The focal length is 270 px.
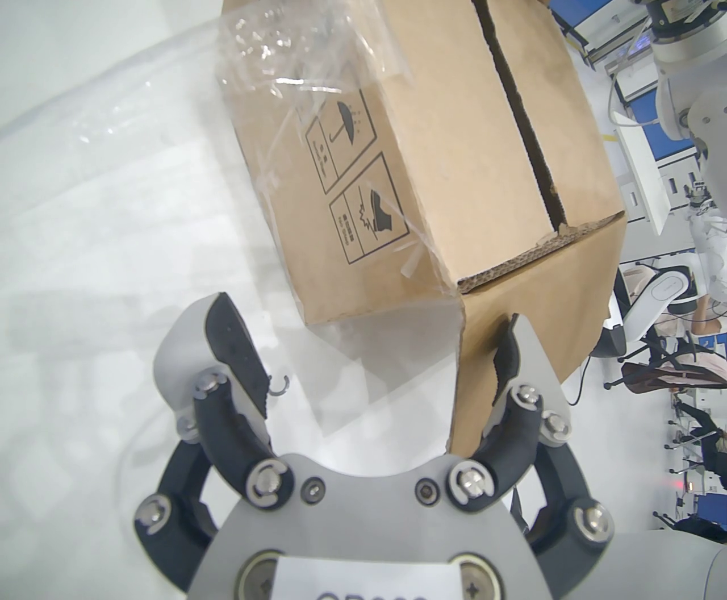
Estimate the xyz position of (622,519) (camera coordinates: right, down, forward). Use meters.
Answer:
(2.096, 1.834, 2.005)

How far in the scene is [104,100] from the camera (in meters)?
0.17

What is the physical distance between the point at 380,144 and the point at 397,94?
0.02m

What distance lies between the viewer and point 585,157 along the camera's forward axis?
9.59 inches

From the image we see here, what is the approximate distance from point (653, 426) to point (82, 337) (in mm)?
4154

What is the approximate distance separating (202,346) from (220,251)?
14.4 centimetres

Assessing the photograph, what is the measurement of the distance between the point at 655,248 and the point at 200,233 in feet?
10.34

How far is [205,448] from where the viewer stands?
0.07 metres

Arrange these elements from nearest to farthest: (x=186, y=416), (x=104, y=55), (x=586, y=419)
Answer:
(x=186, y=416)
(x=104, y=55)
(x=586, y=419)

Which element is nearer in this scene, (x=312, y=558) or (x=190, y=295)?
(x=312, y=558)

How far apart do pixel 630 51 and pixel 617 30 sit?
546 millimetres

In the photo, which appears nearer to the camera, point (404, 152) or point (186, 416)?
point (186, 416)

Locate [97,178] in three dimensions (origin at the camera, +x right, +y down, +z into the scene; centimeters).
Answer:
(-18.4, -8.2, 16.9)

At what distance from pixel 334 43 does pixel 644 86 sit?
22.793 ft

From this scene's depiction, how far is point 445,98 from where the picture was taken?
0.12m

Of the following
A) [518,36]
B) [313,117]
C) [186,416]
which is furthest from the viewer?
[518,36]

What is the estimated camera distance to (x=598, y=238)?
0.20 m

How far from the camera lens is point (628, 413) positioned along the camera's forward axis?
2280 mm

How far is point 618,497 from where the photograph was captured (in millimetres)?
2016

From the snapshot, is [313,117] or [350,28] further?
[313,117]

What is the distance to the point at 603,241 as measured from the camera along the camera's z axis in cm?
20.7

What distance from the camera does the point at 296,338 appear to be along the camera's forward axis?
0.746 ft

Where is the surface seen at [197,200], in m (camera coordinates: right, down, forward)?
(-0.132, -0.076, 0.201)
